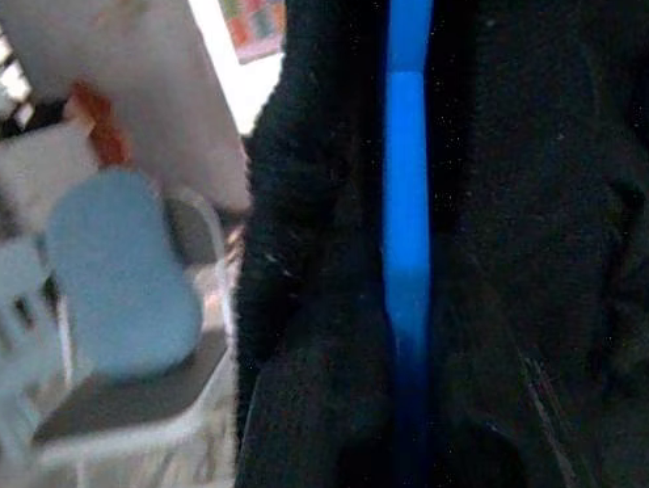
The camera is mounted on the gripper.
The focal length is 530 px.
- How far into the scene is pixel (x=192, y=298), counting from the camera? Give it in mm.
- Somewhere near 1031 mm.
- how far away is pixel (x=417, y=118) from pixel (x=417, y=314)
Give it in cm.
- Around 2.9 cm.
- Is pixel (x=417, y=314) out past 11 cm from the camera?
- No.
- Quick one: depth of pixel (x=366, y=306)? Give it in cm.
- I'd estimate 6.9 cm.
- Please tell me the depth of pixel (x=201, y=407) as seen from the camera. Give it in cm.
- 95.0 cm.
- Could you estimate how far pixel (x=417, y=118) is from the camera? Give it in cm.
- About 7.7 cm from the camera.
